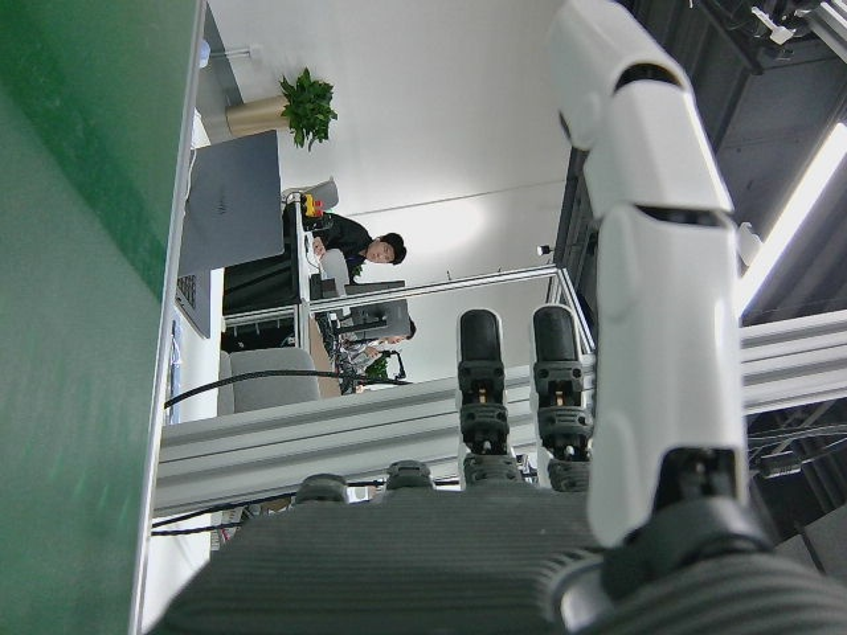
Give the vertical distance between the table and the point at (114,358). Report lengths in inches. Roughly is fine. 0 inches.
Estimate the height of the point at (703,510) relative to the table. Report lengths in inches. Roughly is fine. 6 inches.
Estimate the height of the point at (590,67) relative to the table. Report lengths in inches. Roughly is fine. 6 inches.
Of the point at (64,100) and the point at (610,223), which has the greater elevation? The point at (610,223).
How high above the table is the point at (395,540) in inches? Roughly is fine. 5 inches.
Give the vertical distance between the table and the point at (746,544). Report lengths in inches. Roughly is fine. 6 inches.
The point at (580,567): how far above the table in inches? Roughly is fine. 6 inches.
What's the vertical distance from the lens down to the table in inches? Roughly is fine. 5 inches.
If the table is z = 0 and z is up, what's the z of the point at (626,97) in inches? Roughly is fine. 6 inches.
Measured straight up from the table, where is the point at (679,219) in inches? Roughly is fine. 6 inches.
